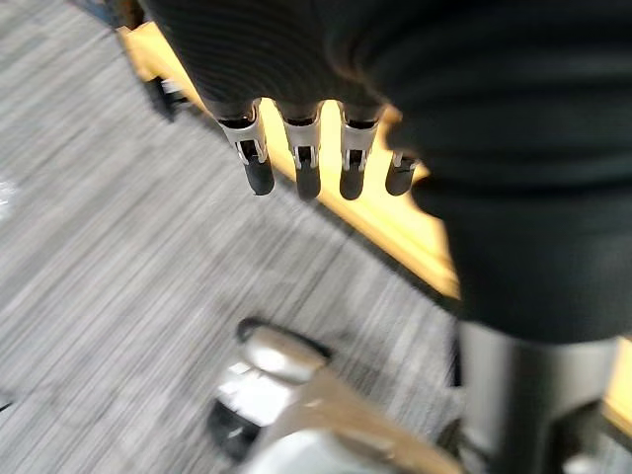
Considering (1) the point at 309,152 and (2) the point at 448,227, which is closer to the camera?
(2) the point at 448,227

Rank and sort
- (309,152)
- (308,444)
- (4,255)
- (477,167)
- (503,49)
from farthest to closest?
(4,255)
(308,444)
(309,152)
(477,167)
(503,49)

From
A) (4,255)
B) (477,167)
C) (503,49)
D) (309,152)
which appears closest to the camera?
(503,49)

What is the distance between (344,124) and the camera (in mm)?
124

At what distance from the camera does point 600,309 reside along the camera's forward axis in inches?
2.87

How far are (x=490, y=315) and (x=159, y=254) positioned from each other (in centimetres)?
55.4

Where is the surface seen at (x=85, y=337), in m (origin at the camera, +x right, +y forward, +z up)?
(-0.382, 0.475, -0.144)

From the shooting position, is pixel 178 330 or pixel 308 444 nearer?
pixel 308 444

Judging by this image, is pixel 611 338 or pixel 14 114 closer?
pixel 611 338

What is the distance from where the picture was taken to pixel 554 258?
6.9 cm

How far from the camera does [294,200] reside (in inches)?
23.69

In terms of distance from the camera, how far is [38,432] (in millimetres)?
434

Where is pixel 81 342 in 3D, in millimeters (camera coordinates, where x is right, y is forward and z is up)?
(-387, 472, -151)

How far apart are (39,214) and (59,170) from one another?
8.5 centimetres

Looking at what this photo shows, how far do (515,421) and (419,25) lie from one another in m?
0.111

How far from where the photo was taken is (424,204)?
8.5cm

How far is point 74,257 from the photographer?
49.5 centimetres

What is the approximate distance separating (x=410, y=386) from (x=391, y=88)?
62.3 cm

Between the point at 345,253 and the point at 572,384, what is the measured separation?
20.65 inches

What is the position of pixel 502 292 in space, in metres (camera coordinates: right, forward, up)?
(0.048, 0.081, -0.013)

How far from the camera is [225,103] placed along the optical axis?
8.9cm

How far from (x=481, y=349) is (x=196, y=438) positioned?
54.2cm

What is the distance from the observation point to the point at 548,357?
0.083 m
